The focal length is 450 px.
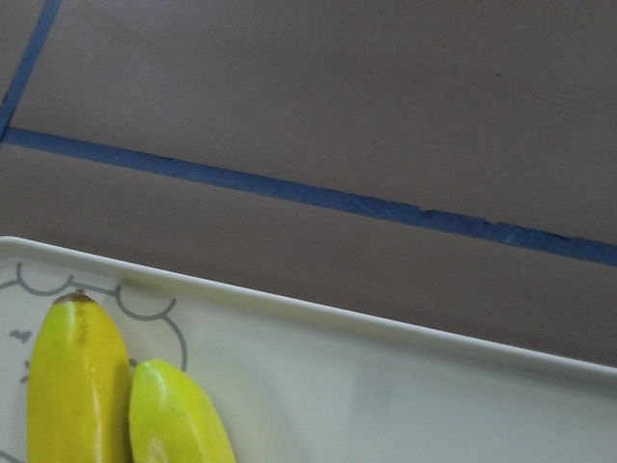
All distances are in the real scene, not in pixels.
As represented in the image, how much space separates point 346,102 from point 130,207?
0.123m

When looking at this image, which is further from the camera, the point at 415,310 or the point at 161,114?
the point at 161,114

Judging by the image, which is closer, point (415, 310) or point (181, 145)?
point (415, 310)

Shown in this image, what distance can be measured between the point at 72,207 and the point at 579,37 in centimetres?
27.5

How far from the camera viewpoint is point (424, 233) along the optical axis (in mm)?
213

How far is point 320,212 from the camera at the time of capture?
220 mm

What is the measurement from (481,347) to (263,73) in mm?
173

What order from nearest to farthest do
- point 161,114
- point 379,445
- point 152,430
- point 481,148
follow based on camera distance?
1. point 152,430
2. point 379,445
3. point 481,148
4. point 161,114

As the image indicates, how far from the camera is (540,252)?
20.6 cm

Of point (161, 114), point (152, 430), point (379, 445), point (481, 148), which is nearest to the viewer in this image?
point (152, 430)

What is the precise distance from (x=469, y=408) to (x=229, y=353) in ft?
0.355

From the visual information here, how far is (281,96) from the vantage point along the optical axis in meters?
0.236

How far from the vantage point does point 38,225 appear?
0.232 m

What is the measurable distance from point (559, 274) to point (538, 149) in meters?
0.061

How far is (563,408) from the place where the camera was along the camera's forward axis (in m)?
0.188

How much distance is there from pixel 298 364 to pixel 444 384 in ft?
0.212

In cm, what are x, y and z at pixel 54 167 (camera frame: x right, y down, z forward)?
(-13.6, -3.6, 23.9)

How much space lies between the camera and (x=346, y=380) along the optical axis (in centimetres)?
19.9

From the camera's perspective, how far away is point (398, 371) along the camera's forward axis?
7.79 inches

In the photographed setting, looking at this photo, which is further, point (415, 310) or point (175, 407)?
point (415, 310)

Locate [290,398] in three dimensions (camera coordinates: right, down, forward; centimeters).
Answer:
(-0.8, 7.3, 19.9)

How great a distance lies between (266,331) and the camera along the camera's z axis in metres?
0.207

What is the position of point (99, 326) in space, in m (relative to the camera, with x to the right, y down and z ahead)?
(-0.089, 0.039, 0.191)
